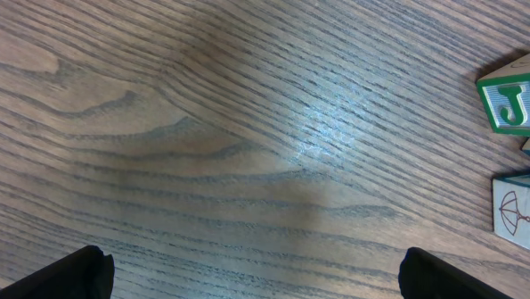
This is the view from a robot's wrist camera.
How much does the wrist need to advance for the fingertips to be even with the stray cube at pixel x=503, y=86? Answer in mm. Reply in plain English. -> In the pointing direction, the distance still to close between the jaws and the stray cube at pixel x=503, y=86 is 57mm.
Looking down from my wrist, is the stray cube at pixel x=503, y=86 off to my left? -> no
